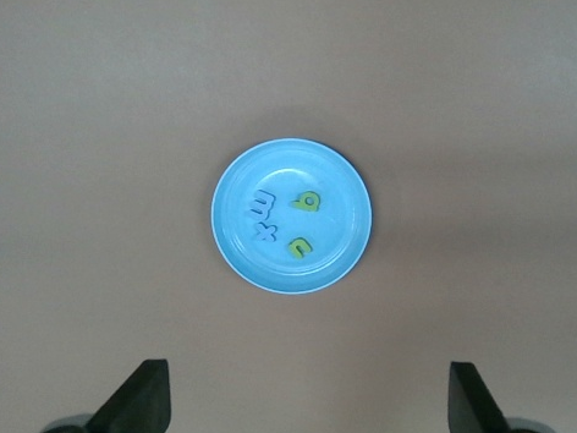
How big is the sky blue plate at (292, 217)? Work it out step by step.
Physical size ≈ 19.9 cm
Edges: (212, 215), (371, 215)
Size in pixels = 371 - 212 = 159 px
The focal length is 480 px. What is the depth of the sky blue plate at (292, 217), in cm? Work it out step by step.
Depth = focal length * physical size / size in pixels = 480 * 19.9 / 159 = 60.1 cm
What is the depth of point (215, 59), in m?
0.57
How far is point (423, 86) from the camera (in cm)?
58.6
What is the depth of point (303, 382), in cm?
66.7
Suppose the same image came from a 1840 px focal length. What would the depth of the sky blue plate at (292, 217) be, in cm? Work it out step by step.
Depth = focal length * physical size / size in pixels = 1840 * 19.9 / 159 = 230.3 cm
